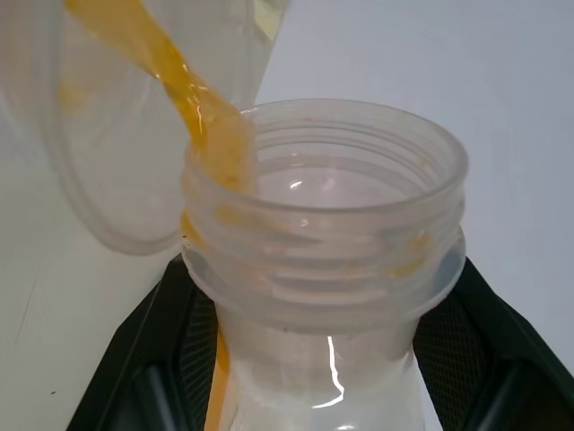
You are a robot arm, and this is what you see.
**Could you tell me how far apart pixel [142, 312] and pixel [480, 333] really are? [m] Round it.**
0.06 meters

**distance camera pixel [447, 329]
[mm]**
70 millimeters

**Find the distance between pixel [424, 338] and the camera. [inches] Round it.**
3 inches

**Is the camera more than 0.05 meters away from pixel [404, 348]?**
yes

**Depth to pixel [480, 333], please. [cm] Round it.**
6 centimeters

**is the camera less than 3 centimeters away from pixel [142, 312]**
no

